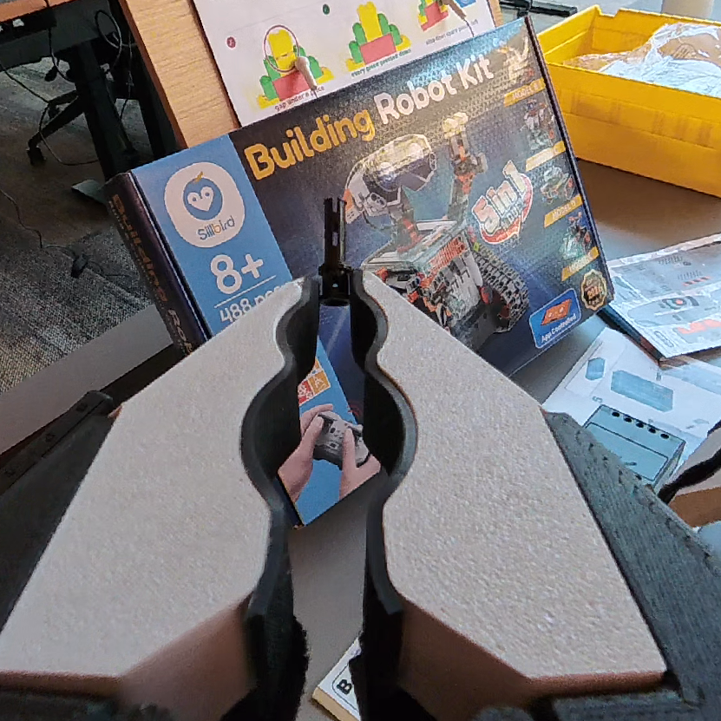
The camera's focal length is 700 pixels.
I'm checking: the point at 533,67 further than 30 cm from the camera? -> Yes.
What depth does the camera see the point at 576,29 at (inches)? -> About 34.4 in.
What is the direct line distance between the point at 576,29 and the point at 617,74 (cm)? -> About 15.0 cm.
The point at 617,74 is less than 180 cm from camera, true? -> Yes.
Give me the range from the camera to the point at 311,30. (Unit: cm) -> About 48.3 cm.
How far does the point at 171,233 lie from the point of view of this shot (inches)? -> About 14.3 in.
